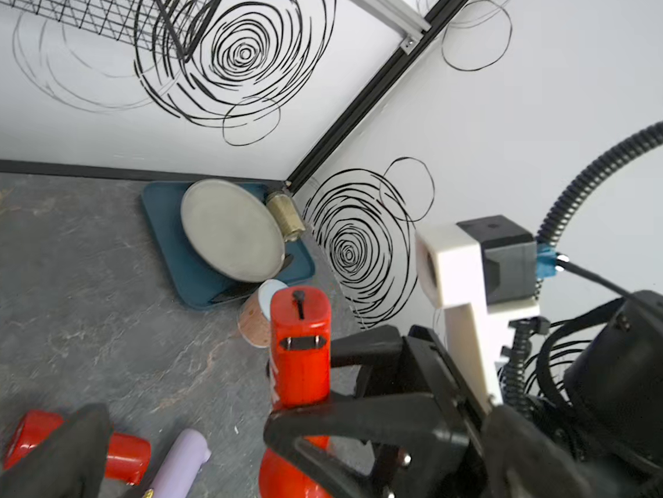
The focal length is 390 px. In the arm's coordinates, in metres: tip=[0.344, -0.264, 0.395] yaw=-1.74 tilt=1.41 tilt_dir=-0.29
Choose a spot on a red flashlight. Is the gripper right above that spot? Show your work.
Red flashlight: pixel (300, 345)
Where the gripper would land: below the picture
Gap right in the picture ≈ 0.036 m
Gap up in the picture ≈ 0.055 m
Picture right, in the arm's axes = (cos(yaw), sin(yaw)) = (cos(-1.74), sin(-1.74)) = (-0.168, -0.986)
Picture up, in the arm's axes = (-sin(yaw), cos(yaw)) = (0.986, -0.168)
Move = gap right × picture right + gap up × picture up = 0.036 × (-0.168, -0.986) + 0.055 × (0.986, -0.168) = (0.048, -0.045) m
Goal = tip + move = (0.344, -0.264) + (0.048, -0.045) = (0.392, -0.309) m
Distance to move = √(0.048² + (-0.045)²) = 0.066 m
Lined up (within 0.02 m)? 0.066 ≥ 0.02, so no
